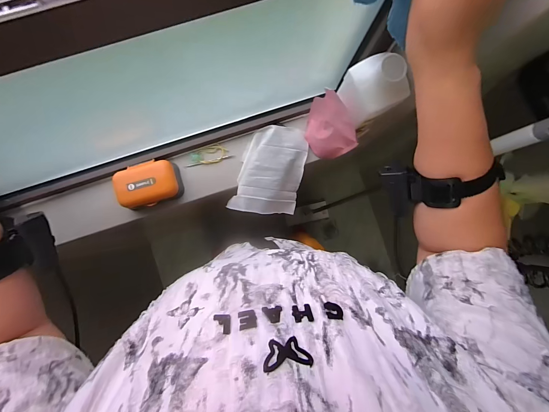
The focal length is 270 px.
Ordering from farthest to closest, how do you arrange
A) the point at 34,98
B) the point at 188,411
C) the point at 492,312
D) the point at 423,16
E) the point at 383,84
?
1. the point at 34,98
2. the point at 383,84
3. the point at 492,312
4. the point at 423,16
5. the point at 188,411

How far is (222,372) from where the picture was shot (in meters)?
0.21

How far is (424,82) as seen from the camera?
0.26 meters

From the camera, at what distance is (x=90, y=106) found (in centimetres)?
54.3

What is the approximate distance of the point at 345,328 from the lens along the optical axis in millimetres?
244

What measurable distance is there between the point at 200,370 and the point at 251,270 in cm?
11.8

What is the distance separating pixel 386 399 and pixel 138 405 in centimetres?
18.2

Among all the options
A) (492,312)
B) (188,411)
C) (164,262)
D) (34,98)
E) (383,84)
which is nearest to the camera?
(188,411)

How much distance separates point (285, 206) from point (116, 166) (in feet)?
1.22

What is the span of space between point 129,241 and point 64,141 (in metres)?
0.87

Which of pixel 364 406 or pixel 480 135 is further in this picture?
pixel 480 135

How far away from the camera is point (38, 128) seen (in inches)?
20.40

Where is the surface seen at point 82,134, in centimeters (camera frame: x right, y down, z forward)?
(-40.8, -15.3, 56.8)

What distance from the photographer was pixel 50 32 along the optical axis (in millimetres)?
378

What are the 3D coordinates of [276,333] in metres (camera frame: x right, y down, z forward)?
(0.002, 0.110, 0.231)

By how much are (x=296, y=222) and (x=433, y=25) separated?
1.30 metres

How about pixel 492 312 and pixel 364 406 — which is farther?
pixel 492 312

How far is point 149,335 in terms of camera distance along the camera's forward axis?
0.26 metres

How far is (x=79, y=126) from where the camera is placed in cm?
55.7

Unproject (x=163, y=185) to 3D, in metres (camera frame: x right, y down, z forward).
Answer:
(-0.225, -0.042, 0.542)

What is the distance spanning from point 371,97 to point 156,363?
0.42 meters

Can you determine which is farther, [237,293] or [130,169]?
[130,169]

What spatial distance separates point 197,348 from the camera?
226mm
